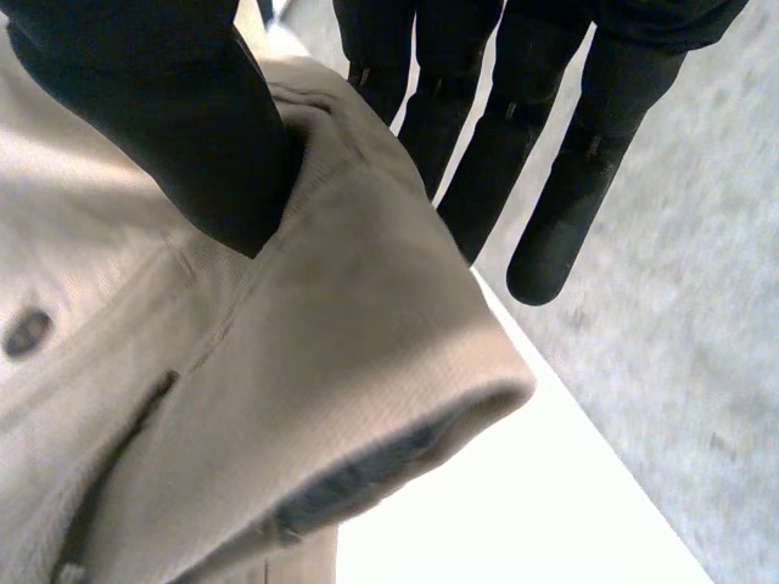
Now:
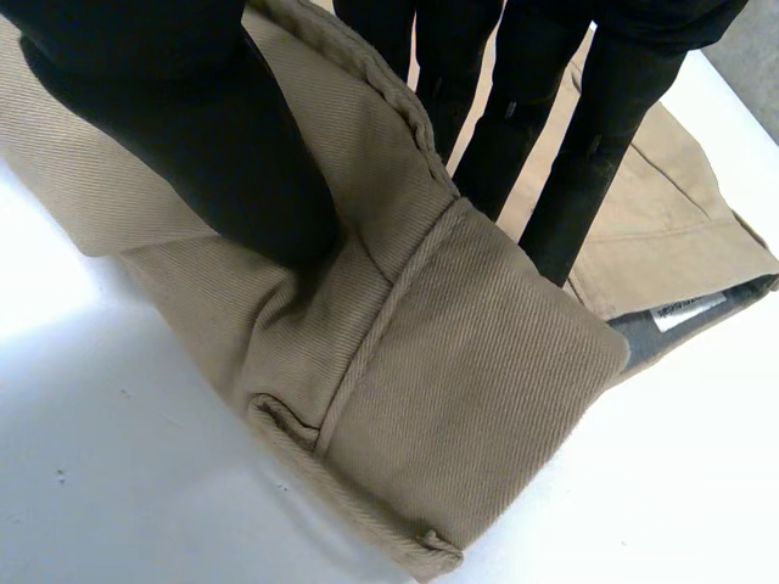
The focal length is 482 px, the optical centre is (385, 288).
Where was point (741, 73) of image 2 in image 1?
[499, 283]
